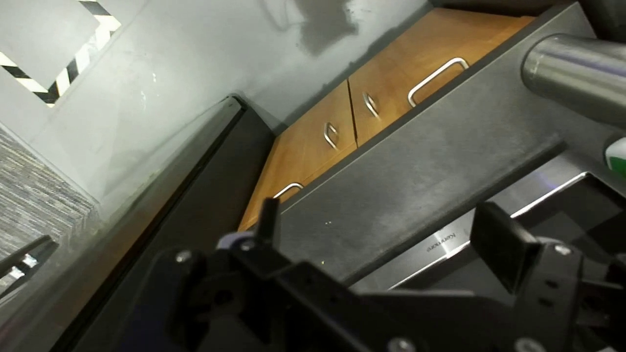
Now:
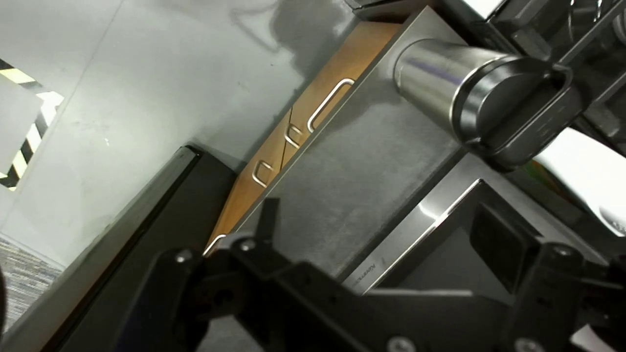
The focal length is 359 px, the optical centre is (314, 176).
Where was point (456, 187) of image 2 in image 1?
[556, 177]
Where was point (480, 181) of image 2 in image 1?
[587, 174]
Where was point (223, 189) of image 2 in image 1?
[263, 145]
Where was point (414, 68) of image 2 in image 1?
[560, 59]
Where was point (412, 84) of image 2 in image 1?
[560, 74]
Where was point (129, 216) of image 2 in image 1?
[189, 151]
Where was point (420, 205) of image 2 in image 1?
[510, 189]
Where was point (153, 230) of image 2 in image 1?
[209, 169]
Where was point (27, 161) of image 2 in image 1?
[71, 81]
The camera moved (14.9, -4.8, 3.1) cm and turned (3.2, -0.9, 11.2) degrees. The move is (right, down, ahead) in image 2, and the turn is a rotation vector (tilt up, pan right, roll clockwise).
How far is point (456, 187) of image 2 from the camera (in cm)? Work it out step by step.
Same point in image 1: (556, 177)
Lens distortion: small
With the camera's turn undone = (556, 177) rotated by (-3.2, 0.9, -11.2) degrees = (561, 149)
Disparity in x = 561 − 456 = 105 px
Pixels from centre = 561 − 314 = 247 px
Depth = (focal length × move right − pixels from centre × move ahead) ÷ disparity = (359 × 14.9 − 247 × 3.1) ÷ 105 = (5349.1 − 765.7) ÷ 105 = 4583.4 ÷ 105 = 43.7 cm
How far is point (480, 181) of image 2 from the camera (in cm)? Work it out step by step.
Same point in image 1: (587, 174)
Lens distortion: small
With the camera's turn undone = (587, 174) rotated by (-3.2, 0.9, -11.2) degrees = (591, 140)
Disparity in x = 591 − 480 = 111 px
Pixels from centre = 591 − 314 = 277 px
Depth = (focal length × move right − pixels from centre × move ahead) ÷ disparity = (359 × 14.9 − 277 × 3.1) ÷ 111 = (5349.1 − 858.7) ÷ 111 = 4490.4 ÷ 111 = 40.5 cm
